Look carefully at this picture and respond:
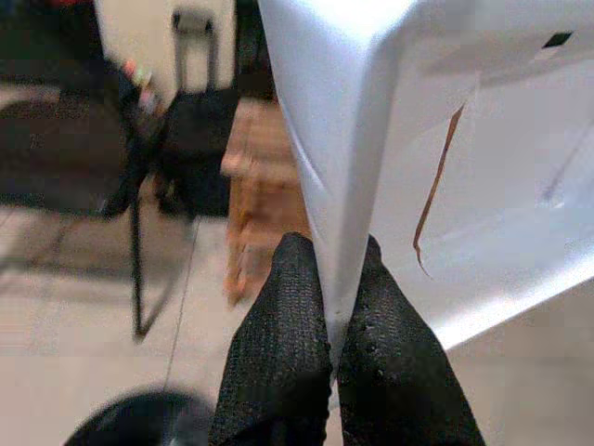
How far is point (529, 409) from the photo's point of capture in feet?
2.87

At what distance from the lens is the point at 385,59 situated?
49 millimetres

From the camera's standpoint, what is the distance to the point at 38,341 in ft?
2.82

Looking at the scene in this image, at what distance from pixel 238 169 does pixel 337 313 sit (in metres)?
0.64

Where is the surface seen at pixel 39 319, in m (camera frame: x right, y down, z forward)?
(-0.612, 0.239, 0.895)

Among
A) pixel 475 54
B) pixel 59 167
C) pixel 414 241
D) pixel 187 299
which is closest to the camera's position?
pixel 475 54

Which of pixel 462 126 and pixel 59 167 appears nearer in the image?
pixel 462 126

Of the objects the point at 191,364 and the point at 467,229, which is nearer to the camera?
the point at 467,229

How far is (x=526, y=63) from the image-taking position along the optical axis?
164mm

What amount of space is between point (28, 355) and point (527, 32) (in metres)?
1.05

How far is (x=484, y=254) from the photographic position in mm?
249

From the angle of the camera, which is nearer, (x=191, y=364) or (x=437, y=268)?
(x=437, y=268)

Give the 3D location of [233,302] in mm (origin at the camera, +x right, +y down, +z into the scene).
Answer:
(-162, 216, 973)

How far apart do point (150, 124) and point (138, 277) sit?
1.212ft

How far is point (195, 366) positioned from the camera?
0.87 meters

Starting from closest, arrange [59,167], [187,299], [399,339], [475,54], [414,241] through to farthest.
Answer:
[399,339]
[475,54]
[414,241]
[59,167]
[187,299]

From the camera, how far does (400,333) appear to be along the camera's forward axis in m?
0.06

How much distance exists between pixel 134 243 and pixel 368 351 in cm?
80.5

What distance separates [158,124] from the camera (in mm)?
944

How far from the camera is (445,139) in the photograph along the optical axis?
0.18m

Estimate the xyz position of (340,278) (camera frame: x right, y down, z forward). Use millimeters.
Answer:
(7, 10, 63)

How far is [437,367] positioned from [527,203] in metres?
0.24

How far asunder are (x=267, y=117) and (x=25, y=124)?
549 mm
